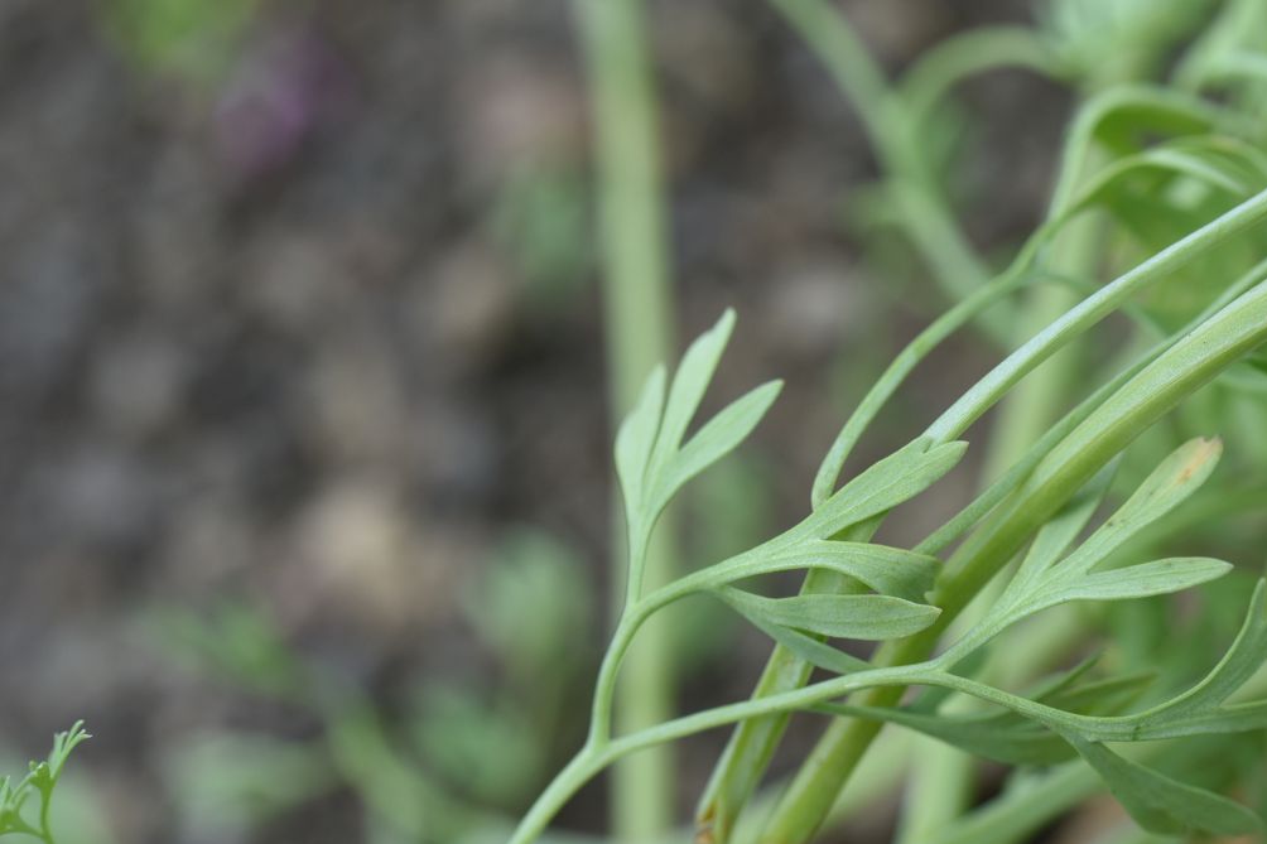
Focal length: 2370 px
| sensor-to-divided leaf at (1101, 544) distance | 15.4 cm |
